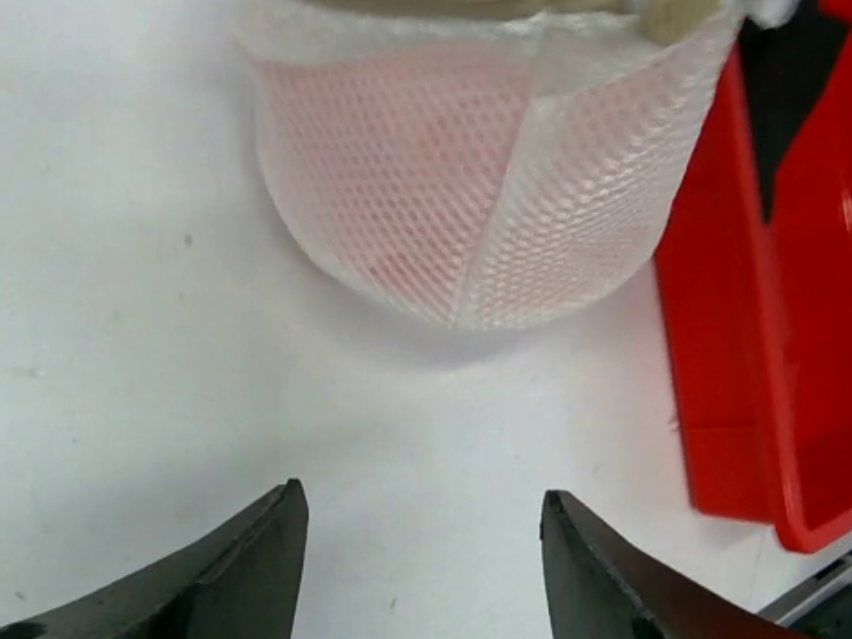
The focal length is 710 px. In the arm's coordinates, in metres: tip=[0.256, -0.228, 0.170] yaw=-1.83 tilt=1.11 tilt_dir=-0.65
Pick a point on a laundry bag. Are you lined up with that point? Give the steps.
Laundry bag: at (473, 176)
Where the gripper would land if lowered straight down: (193, 490)
Error right in the image: about 0.035 m
Error up in the image: about 0.090 m
Image right, in the arm's axes = (cos(yaw), sin(yaw)) = (cos(-1.83), sin(-1.83)) = (-0.256, -0.967)
Image up, in the arm's axes = (-sin(yaw), cos(yaw)) = (0.967, -0.256)
Move = error right * image right + error up * image up = 0.035 * (-0.256, -0.967) + 0.090 * (0.967, -0.256) = (0.078, -0.057) m
Target = tip + move = (0.256, -0.228) + (0.078, -0.057) = (0.334, -0.285) m
Distance to move = sqrt(0.078^2 + (-0.057)^2) = 0.097 m
Lined up (within 0.02 m)? 0.097 >= 0.02, so no
